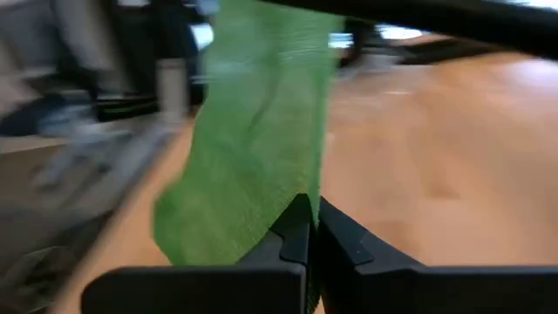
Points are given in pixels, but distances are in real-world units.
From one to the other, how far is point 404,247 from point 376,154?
13.7cm

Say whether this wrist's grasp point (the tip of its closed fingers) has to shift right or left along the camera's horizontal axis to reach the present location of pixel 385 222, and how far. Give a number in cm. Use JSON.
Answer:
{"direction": "right", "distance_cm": 8.8}

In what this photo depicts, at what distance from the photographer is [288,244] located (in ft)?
0.22

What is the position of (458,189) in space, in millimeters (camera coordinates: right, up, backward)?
(178, -31, -287)

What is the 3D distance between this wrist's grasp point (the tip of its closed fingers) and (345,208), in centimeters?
20.2

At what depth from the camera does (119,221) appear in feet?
1.20

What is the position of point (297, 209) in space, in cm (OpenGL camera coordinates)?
(0.4, -1.6, -9.0)

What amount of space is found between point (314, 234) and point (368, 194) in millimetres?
239

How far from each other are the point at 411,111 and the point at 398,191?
0.17 meters

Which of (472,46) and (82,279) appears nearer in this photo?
(82,279)

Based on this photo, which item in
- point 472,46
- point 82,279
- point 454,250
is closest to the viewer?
point 454,250

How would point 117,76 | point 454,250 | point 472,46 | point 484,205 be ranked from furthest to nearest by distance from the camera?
1. point 117,76
2. point 472,46
3. point 484,205
4. point 454,250

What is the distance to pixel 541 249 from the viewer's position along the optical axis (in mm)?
223

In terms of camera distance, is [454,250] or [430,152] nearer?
[454,250]

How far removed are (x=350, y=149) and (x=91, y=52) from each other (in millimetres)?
591

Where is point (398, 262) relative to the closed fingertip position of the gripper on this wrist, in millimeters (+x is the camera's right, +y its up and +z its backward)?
(13, -3, 50)

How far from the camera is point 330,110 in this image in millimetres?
471

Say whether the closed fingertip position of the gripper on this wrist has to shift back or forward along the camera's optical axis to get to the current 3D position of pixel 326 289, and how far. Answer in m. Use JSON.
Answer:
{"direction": "back", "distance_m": 0.028}

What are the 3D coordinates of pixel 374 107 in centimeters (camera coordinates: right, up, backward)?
(14.3, 8.2, -44.8)

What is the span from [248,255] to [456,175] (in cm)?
30.8

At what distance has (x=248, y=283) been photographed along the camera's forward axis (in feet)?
0.12

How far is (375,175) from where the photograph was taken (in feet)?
1.08

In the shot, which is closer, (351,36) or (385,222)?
(385,222)

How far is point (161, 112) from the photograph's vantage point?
64.0 centimetres

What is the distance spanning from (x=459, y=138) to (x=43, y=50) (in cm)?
78.4

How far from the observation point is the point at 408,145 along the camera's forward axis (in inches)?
14.19

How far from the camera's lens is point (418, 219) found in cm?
27.0
